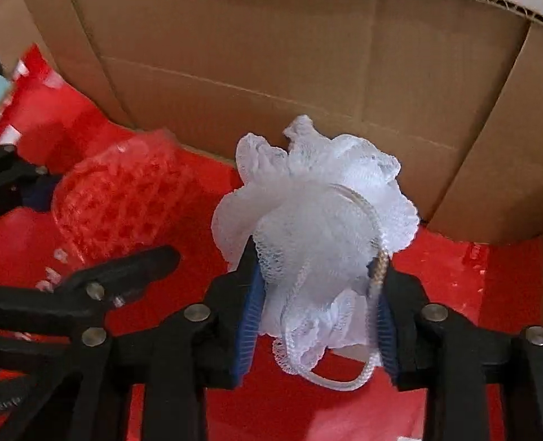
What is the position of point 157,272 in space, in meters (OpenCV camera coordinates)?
(-0.049, 0.024, 0.145)

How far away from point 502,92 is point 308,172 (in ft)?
0.248

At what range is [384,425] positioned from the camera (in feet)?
0.480

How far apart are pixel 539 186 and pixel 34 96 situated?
31.7 cm

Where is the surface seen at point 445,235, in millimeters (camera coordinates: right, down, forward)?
(98, 11, 182)

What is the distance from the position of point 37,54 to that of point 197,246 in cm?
18.1

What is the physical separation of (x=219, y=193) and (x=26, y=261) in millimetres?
149

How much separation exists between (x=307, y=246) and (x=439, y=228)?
0.111m

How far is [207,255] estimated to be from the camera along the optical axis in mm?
192

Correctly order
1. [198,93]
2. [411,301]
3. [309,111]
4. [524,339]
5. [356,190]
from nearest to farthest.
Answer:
[524,339] → [411,301] → [356,190] → [309,111] → [198,93]

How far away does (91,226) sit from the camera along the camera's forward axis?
0.464ft

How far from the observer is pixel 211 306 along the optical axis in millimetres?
88

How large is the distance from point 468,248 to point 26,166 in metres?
0.245

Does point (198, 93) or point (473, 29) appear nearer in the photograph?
point (473, 29)

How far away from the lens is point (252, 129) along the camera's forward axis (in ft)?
0.578

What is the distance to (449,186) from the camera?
0.479 ft

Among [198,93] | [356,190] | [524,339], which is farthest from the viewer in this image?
[198,93]

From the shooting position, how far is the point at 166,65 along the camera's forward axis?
0.517 feet

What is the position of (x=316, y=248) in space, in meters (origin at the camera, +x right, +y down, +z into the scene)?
(0.013, 0.009, 0.104)

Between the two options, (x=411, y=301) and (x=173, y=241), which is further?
(x=173, y=241)

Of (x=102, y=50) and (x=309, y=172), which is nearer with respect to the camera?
(x=309, y=172)

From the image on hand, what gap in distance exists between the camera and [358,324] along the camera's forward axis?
4.24 inches

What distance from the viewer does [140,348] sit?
0.077 metres
